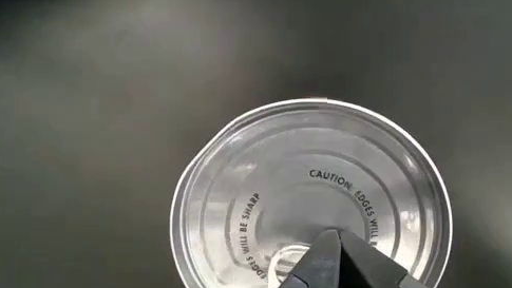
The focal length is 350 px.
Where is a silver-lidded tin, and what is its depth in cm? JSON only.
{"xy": [309, 168], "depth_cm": 10.7}
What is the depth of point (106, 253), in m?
0.150
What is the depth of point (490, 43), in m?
0.121
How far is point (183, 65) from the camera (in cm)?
12.4
